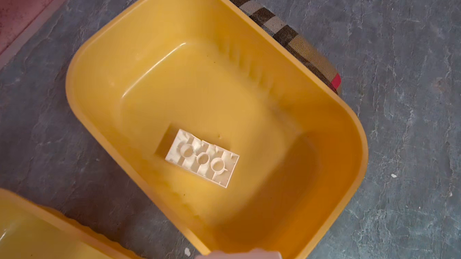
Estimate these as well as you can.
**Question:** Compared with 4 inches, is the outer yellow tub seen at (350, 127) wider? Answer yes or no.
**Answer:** Yes.

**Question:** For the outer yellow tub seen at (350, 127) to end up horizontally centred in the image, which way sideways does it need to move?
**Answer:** Left.

